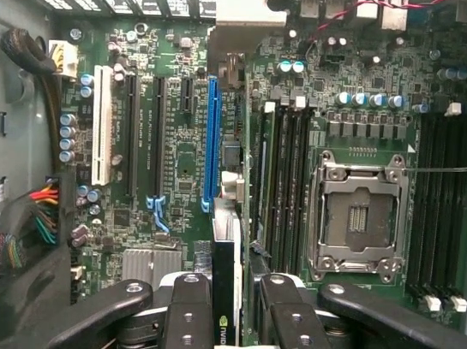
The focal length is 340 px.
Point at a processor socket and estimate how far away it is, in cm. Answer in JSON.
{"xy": [356, 232], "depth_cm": 26.1}
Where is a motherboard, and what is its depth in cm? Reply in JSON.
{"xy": [345, 119], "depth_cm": 25.6}
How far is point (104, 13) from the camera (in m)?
0.243
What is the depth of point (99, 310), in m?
0.088
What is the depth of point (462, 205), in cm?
26.0
